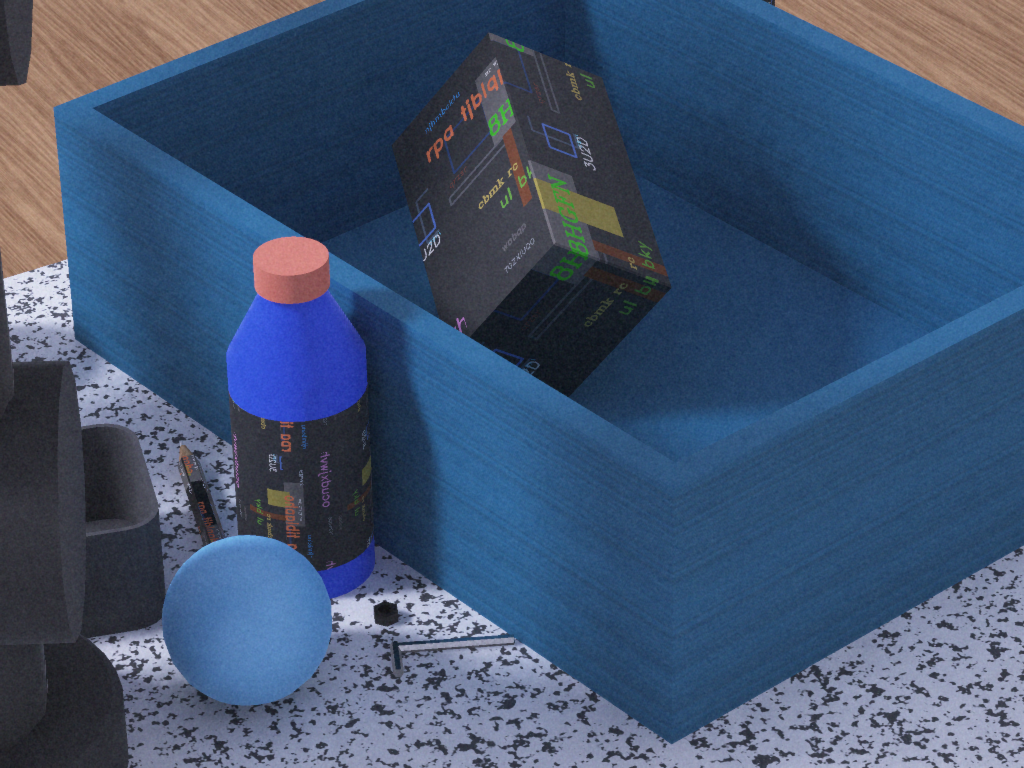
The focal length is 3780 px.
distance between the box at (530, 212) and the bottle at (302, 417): 0.16 metres
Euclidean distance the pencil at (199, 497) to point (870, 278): 0.34 metres
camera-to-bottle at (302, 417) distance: 1.50 metres
